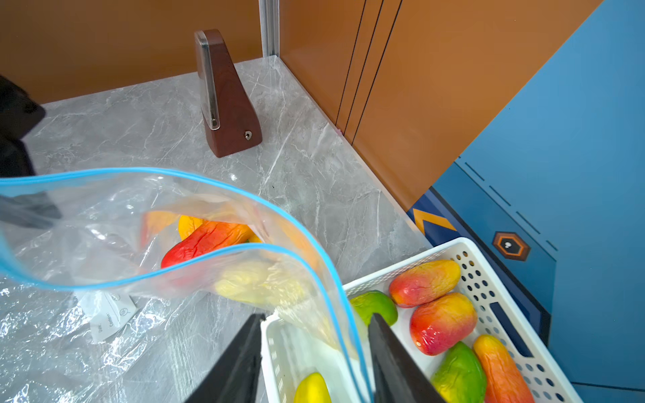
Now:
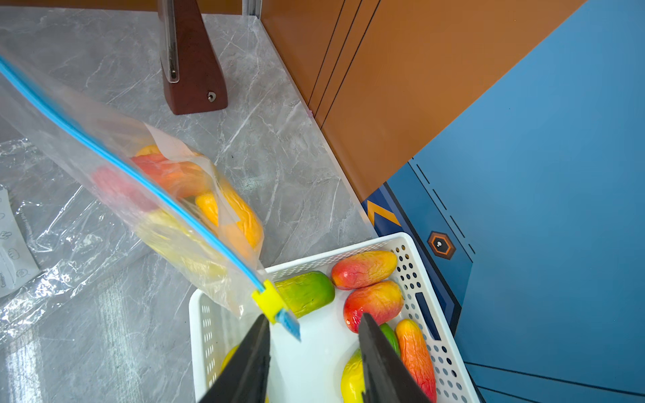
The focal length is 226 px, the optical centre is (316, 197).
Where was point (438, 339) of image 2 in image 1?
[530, 355]
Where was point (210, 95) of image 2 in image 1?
[246, 134]
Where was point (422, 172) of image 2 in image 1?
[473, 169]
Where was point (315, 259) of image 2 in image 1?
[372, 278]
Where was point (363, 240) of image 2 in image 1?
[417, 251]
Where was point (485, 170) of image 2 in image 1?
[553, 155]
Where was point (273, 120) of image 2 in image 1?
[305, 145]
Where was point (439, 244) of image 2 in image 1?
[508, 245]
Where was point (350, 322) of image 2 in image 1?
[420, 343]
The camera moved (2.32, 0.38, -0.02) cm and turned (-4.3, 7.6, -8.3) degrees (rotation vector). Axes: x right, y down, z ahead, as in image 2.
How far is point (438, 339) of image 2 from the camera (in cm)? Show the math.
Match in image 1: (530, 355)
Lens distortion: small, but non-square pixels can throw off triangulation
Depth ≈ 36.3 cm
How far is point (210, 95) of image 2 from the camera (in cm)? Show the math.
Match in image 1: (246, 134)
Lens distortion: small, but non-square pixels can throw off triangulation
Depth ≈ 43.9 cm
